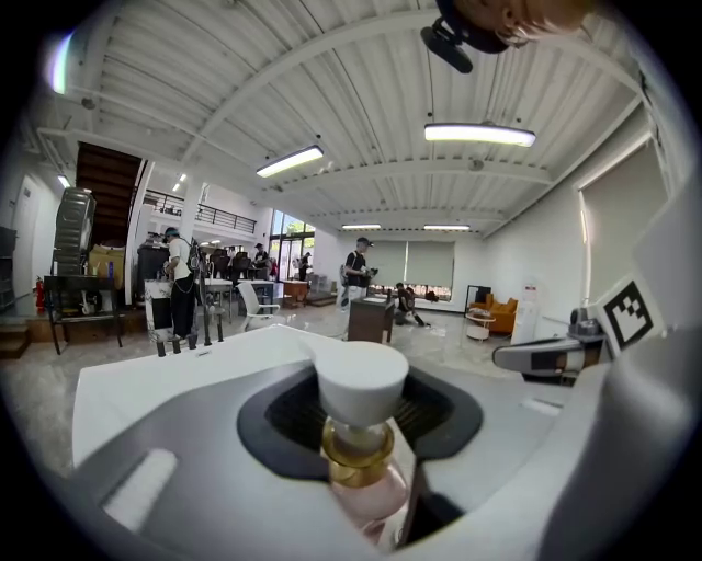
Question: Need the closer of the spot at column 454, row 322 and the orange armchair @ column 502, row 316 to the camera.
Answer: The orange armchair @ column 502, row 316

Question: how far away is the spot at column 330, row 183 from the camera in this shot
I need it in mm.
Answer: 2610 mm

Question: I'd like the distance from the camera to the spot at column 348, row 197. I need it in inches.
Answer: 139.3 in

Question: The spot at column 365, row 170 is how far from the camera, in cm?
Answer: 232.1 cm

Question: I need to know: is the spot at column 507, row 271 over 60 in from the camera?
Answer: Yes

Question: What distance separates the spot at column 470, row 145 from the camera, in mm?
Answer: 1480 mm

